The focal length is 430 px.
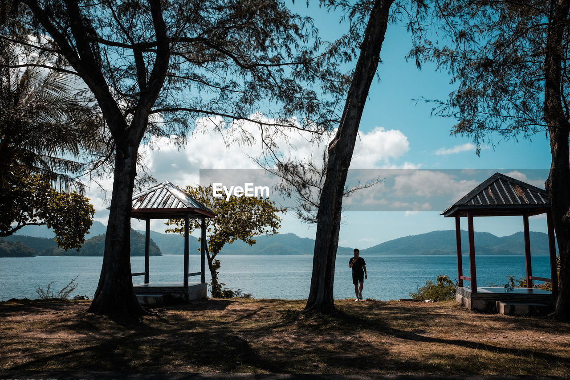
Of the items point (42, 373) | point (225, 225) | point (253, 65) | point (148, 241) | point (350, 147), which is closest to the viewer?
point (42, 373)

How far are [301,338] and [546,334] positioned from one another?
4.20m

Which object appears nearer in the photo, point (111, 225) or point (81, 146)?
point (111, 225)

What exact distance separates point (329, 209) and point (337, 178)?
67cm

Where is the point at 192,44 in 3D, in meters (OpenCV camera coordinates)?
(-2.34, -3.67, 10.75)

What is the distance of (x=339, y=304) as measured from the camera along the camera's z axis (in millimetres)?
11430

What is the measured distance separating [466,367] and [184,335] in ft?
14.6

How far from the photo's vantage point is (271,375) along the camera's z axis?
4664mm

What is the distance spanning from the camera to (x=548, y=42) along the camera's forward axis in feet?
29.6

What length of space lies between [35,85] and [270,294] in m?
30.0

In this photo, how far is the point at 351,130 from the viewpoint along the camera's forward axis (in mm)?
9086

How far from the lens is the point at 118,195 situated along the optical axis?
31.2 ft

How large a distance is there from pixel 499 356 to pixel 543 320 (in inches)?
158

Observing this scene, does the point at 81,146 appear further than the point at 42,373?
Yes

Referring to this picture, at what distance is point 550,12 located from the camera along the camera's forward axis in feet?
30.3

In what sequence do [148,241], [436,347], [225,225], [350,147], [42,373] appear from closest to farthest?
[42,373] → [436,347] → [350,147] → [148,241] → [225,225]

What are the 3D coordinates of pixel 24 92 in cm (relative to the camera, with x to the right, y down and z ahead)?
(-765, -287, 1251)

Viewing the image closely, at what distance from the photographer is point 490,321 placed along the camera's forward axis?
8.49 meters

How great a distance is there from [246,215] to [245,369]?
45.8 feet

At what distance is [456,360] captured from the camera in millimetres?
5328

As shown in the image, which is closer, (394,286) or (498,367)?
(498,367)

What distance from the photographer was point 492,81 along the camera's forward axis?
10.1 m

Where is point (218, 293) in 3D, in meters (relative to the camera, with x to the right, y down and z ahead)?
(-2.80, 4.37, 17.98)
